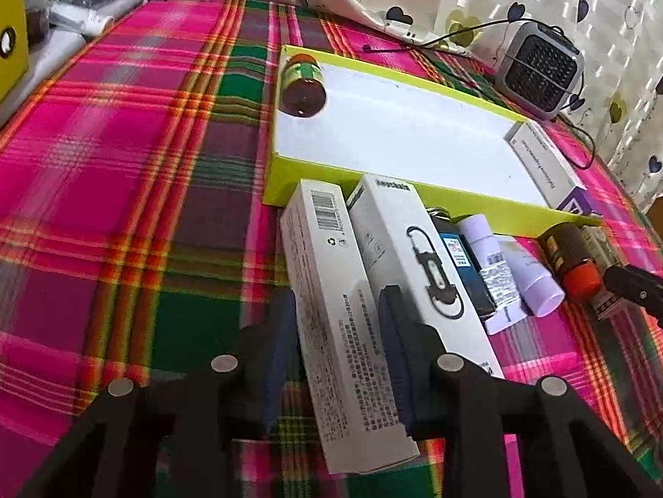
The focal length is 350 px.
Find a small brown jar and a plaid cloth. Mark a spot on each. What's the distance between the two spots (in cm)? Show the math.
Small brown jar: at (303, 83), depth ≈ 23.4 cm
Plaid cloth: at (85, 214), depth ≈ 14.5 cm
Offset across the image ≈ 13.9 cm
Depth offset = 23.4 - 14.5 = 8.9 cm
Distance = √(offset across the image² + depth offset²) = √(13.9² + 8.9²) = 16.5 cm
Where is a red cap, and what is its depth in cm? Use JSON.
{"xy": [583, 282], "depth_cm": 19.2}
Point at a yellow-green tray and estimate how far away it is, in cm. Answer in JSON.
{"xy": [403, 132], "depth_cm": 28.1}
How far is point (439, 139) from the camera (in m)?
0.29
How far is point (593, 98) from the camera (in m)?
0.64
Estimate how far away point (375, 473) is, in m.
0.11
